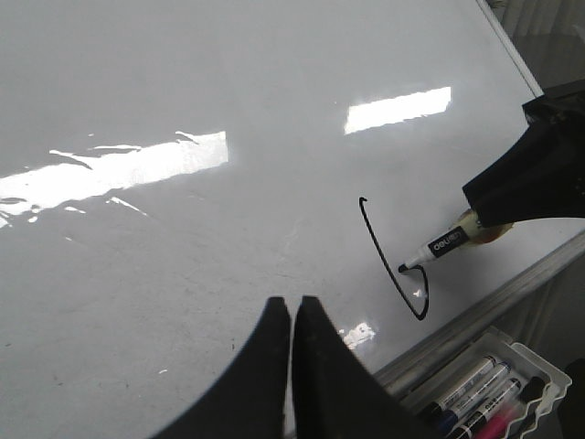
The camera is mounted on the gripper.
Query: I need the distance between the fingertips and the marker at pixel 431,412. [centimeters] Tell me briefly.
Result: 41.8 cm away.
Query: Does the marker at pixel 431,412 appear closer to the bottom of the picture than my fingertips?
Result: Yes.
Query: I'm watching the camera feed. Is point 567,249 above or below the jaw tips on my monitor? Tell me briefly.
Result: Point 567,249 appears above the jaw tips in the picture.
